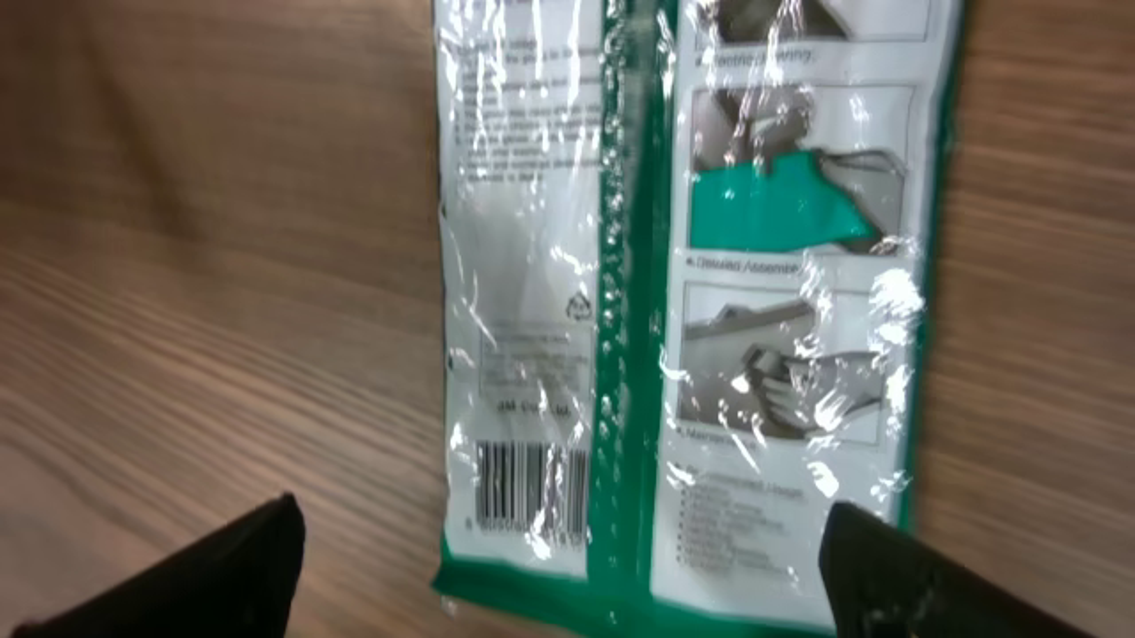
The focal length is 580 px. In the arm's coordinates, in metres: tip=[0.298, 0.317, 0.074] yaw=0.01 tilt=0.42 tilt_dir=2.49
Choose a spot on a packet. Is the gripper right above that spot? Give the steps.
Packet: at (696, 142)
Spot straight below the gripper: (655, 389)
Offset right in the image ≈ 0.010 m
Offset up in the image ≈ 0.070 m
Image right, in the arm's axes = (cos(yaw), sin(yaw)) = (cos(0.01), sin(0.01)) = (1.000, 0.010)
Image up, in the arm's axes = (-sin(yaw), cos(yaw)) = (-0.010, 1.000)
Move = offset right × image right + offset up × image up = 0.010 × (1.000, 0.010) + 0.070 × (-0.010, 1.000) = (0.009, 0.070) m
New position = tip + move = (0.298, 0.317) + (0.009, 0.070) = (0.307, 0.387) m
Distance to move = √(0.009² + 0.070²) = 0.071 m
Lined up (within 0.02 m)? 0.071 ≥ 0.02, so no
